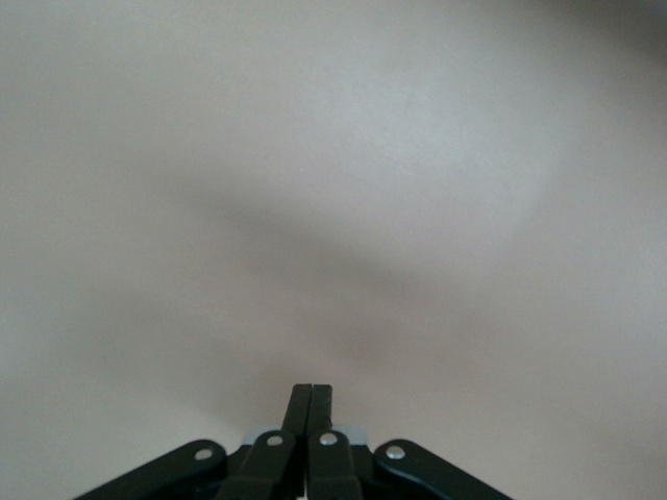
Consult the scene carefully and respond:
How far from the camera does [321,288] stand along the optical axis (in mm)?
517

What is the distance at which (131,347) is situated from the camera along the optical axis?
1.820ft

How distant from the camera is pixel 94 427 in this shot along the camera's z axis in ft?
1.901

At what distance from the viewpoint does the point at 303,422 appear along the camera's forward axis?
0.131 meters

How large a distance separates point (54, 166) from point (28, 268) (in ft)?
0.484

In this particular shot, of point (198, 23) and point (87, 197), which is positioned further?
point (87, 197)

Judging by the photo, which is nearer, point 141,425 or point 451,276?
point 451,276

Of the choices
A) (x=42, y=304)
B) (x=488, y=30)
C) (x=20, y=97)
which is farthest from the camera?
(x=42, y=304)

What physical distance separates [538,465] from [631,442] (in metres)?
0.123

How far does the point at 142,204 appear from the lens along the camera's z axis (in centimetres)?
50.9

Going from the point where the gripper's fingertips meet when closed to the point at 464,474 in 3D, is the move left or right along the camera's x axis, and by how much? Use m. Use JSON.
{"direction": "right", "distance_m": 0.041}

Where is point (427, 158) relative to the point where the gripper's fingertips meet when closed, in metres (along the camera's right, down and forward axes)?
(0.117, -0.174, 0.308)

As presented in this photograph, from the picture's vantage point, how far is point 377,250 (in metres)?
0.502

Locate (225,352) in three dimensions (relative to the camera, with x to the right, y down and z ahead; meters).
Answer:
(-0.151, 0.133, 0.547)

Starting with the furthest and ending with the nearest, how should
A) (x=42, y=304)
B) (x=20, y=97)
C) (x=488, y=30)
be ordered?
(x=42, y=304) > (x=20, y=97) > (x=488, y=30)

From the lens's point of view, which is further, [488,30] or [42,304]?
[42,304]

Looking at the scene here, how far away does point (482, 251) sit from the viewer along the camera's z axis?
49.3 cm

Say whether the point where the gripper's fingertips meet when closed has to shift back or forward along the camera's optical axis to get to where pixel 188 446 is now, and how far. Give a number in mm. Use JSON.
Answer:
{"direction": "back", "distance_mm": 53}

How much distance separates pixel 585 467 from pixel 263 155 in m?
0.597

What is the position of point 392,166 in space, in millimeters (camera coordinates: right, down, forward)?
(66, -104, 477)

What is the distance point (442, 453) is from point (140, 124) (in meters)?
0.585

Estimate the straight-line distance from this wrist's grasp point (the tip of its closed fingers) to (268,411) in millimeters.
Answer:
435

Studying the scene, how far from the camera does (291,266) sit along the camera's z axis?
51.4cm

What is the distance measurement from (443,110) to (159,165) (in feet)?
1.135

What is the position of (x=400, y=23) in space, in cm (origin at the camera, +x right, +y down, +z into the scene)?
(7.0, -25.4, 44.0)

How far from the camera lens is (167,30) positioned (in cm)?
46.0

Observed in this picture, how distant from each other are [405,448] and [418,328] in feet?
1.384
